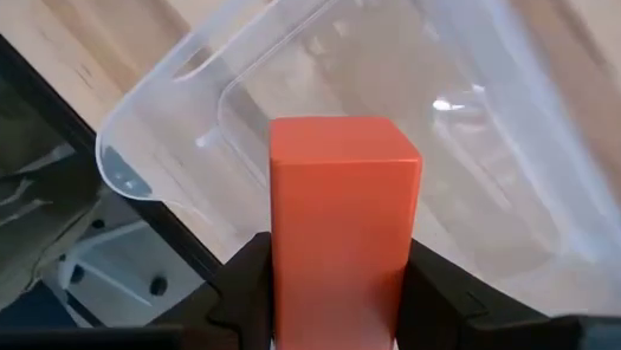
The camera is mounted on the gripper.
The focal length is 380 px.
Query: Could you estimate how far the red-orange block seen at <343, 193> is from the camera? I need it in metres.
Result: 0.078 m
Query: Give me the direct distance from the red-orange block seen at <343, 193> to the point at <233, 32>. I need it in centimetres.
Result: 14.3 cm
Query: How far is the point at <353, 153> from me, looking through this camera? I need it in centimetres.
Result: 8.0 cm
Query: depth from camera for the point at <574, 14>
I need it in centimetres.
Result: 16.1 cm
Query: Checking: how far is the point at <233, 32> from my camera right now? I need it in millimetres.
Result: 190 mm
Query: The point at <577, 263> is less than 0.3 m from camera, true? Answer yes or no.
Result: yes
